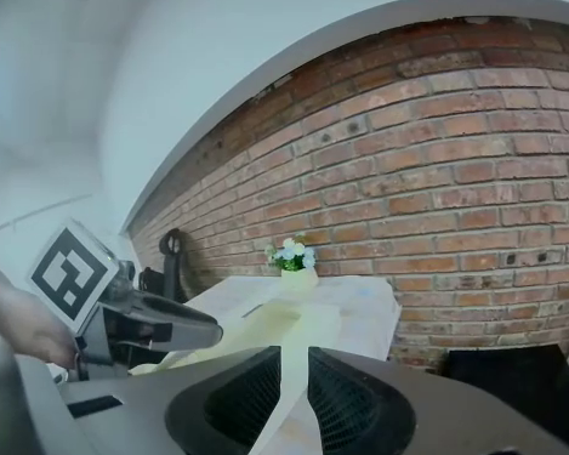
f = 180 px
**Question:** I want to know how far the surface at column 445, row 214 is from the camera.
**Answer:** 37.8 centimeters.

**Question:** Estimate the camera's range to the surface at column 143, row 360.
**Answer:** 13.3 centimeters.

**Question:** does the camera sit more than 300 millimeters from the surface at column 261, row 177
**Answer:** Yes.

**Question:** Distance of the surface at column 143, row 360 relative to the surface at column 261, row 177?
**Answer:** 64.1 centimeters.

